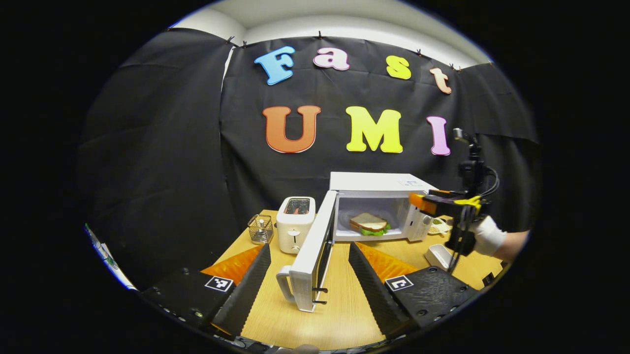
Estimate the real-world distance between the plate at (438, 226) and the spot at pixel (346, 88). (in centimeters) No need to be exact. About 100 cm.
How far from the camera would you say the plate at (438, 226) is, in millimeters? About 566 mm.
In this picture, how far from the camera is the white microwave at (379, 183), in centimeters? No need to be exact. About 55 cm.
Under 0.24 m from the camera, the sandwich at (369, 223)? No.
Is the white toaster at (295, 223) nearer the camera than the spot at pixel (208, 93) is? Yes.
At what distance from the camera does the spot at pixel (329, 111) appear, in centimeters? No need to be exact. About 82 cm.
